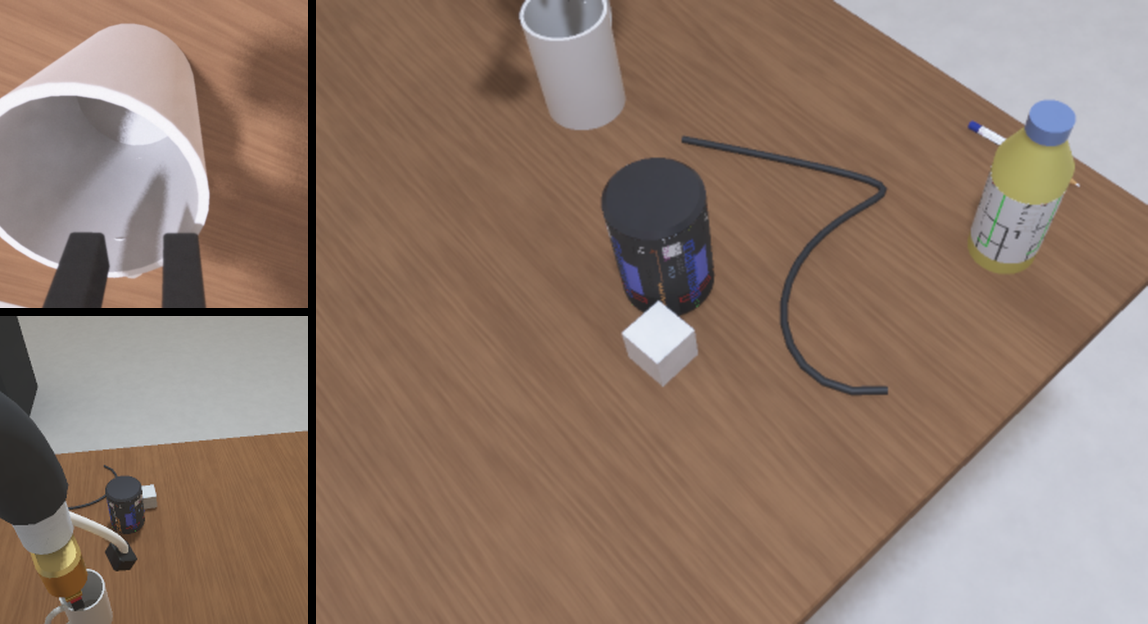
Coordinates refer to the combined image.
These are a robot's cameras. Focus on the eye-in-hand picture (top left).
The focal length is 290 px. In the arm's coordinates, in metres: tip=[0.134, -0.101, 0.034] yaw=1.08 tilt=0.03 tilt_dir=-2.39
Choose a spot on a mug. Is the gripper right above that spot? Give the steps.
Mug: pixel (94, 153)
Spot straight below the gripper: (157, 116)
Gap right in the picture ≈ -0.035 m
Gap up in the picture ≈ -0.014 m
Picture right, in the arm's axes = (cos(yaw), sin(yaw)) = (cos(1.08), sin(1.08)) = (0.471, 0.882)
Picture up, in the arm's axes = (-sin(yaw), cos(yaw)) = (-0.882, 0.471)
Move = gap right * picture right + gap up * picture up = -0.035 * (0.471, 0.882) + (-0.014) * (-0.882, 0.471) = (-0.004, -0.037) m
New position = tip + move = (0.134, -0.101) + (-0.004, -0.037) = (0.130, -0.138) m
Distance to move = sqrt((-0.004)^2 + (-0.037)^2) = 0.037 m
Lined up (within 0.02 m)? 0.037 >= 0.02, so no
